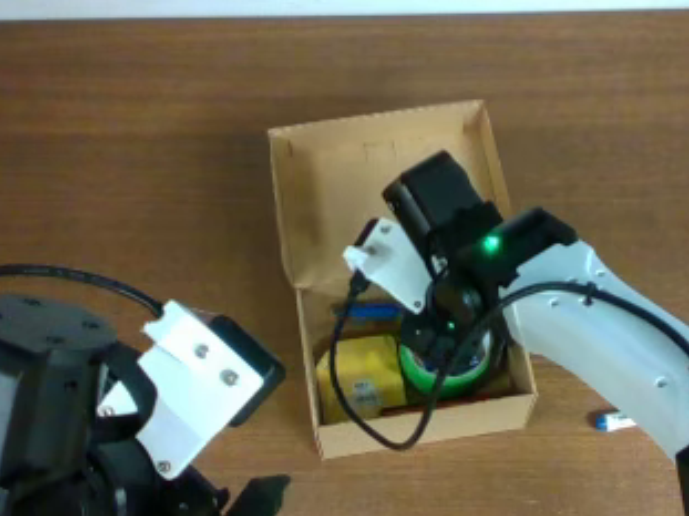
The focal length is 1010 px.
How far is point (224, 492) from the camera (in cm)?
49.5
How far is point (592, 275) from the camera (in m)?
0.59
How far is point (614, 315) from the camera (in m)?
0.56
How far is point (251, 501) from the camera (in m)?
0.51
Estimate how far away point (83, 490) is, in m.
0.45
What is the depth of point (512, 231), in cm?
64.3
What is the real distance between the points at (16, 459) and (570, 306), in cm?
31.6
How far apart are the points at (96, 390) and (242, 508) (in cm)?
12.7
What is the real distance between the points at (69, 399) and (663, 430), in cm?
29.6
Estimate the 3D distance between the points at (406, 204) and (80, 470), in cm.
33.3
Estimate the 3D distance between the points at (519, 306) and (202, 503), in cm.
22.5
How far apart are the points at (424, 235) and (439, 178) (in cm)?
4.4
